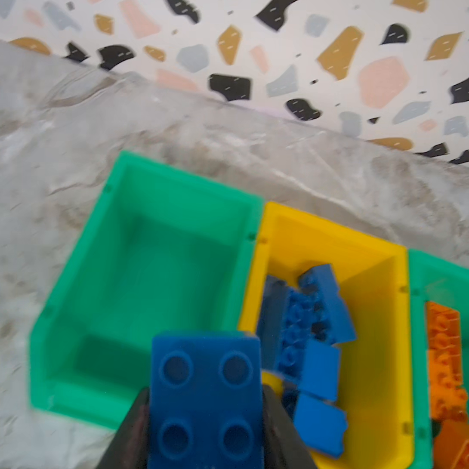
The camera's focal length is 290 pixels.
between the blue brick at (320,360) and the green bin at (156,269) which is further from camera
the green bin
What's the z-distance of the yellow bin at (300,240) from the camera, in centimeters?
24.9 centimeters
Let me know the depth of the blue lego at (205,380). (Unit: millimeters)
81 millimeters
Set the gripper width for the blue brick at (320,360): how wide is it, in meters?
0.031 meters
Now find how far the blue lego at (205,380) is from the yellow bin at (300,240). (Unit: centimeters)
19.0 centimeters
